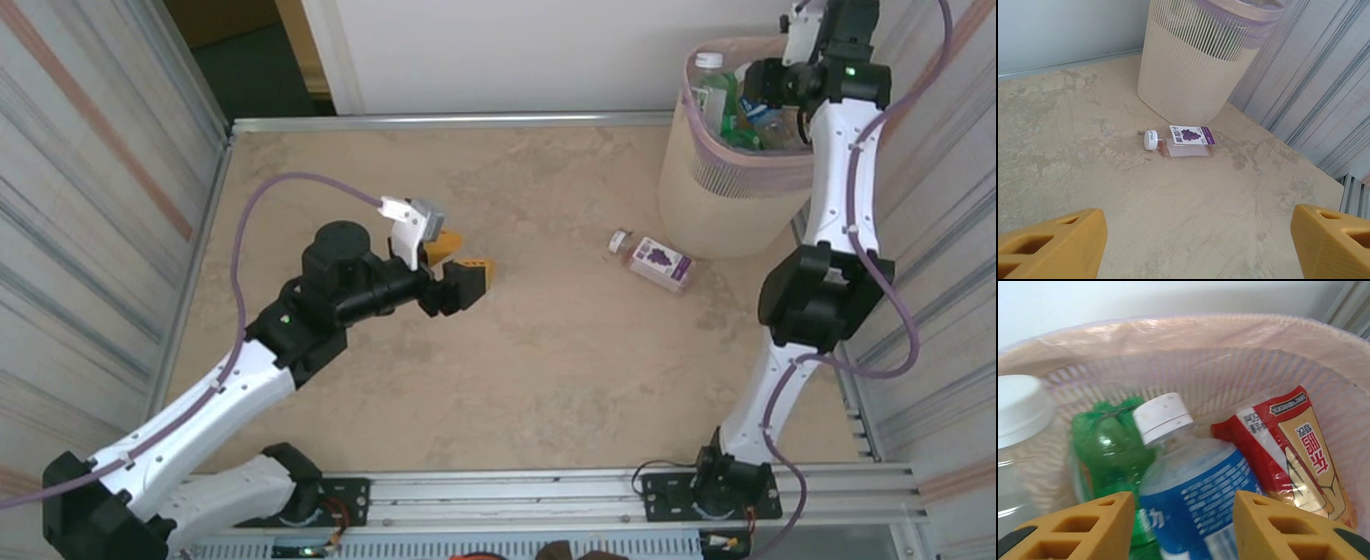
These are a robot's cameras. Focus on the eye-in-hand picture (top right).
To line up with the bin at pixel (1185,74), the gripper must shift left.
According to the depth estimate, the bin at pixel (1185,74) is 0.472 meters from the camera.
